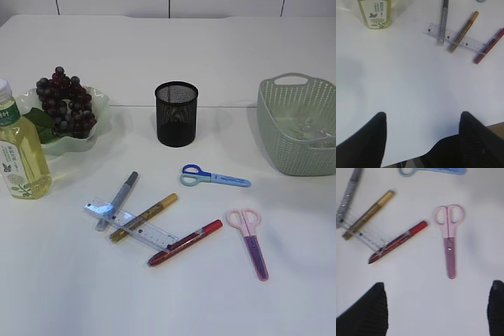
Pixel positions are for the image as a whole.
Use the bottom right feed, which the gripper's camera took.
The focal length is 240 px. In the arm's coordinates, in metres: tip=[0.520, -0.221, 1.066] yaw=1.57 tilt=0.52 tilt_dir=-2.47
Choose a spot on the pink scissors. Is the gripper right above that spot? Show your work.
Pink scissors: at (449, 242)
Where the gripper would land: (491, 248)
Error right in the image ≈ -0.068 m
Error up in the image ≈ 0.009 m
Image right, in the arm's axes = (cos(yaw), sin(yaw)) = (cos(1.57), sin(1.57)) = (0.001, 1.000)
Image up, in the arm's axes = (-sin(yaw), cos(yaw)) = (-1.000, 0.001)
Move = error right × image right + error up × image up = -0.068 × (0.001, 1.000) + 0.009 × (-1.000, 0.001) = (-0.009, -0.068) m
Goal = tip + move = (0.520, -0.221) + (-0.009, -0.068) = (0.511, -0.289) m
Distance to move = √((-0.009)² + (-0.068)²) = 0.069 m
Lined up (within 0.02 m)? 0.069 ≥ 0.02, so no
